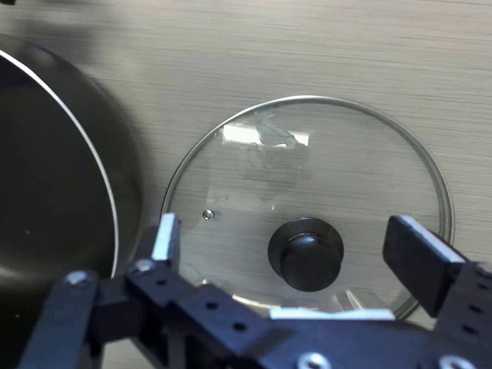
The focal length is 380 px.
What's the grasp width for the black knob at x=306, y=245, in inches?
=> 2.2 in.
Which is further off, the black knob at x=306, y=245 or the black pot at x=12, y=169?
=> The black pot.
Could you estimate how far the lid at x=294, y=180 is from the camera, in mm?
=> 324 mm.
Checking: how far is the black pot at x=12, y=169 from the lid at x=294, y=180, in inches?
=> 10.0 in.
